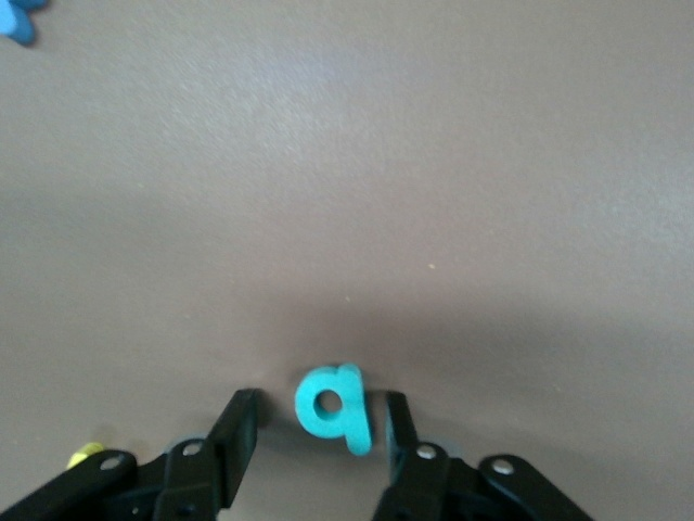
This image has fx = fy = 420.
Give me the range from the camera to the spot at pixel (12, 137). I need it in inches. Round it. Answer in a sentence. From the lens, the spot at pixel (12, 137) is about 6 inches away.
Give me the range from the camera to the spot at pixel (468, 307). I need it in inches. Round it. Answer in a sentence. From the lens, the spot at pixel (468, 307) is about 6 inches away.
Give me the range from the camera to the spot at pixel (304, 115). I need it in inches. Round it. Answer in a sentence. From the lens, the spot at pixel (304, 115) is about 6 inches away.
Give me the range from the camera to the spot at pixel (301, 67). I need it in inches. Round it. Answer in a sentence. From the lens, the spot at pixel (301, 67) is about 6 inches away.
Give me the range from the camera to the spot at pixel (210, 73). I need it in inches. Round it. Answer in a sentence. From the lens, the spot at pixel (210, 73) is about 6 inches away.
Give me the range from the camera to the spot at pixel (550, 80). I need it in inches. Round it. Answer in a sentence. From the lens, the spot at pixel (550, 80) is about 6 inches away.
